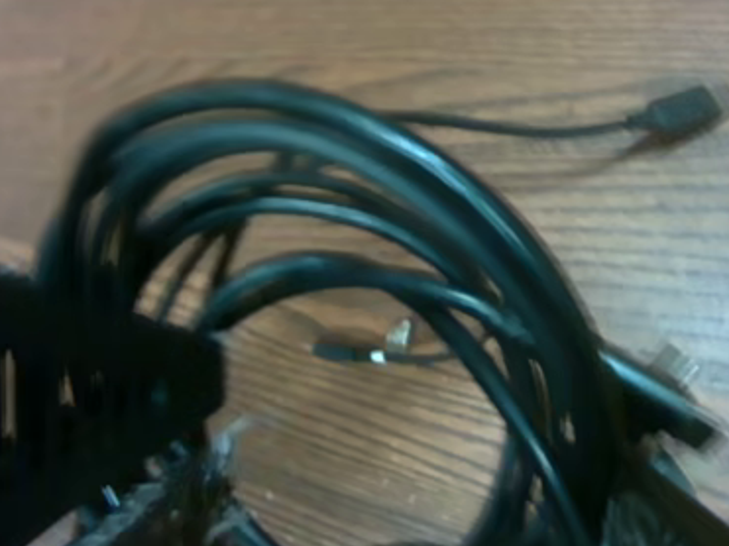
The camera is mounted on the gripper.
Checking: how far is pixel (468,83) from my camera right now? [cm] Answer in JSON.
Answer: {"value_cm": 28.4}
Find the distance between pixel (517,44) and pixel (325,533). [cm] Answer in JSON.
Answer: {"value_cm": 22.4}
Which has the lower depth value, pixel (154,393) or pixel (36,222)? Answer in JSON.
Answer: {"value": "pixel (154,393)"}
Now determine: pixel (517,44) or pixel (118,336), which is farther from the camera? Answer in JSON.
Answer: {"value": "pixel (517,44)"}
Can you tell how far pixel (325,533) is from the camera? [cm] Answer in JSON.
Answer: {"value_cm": 26.1}
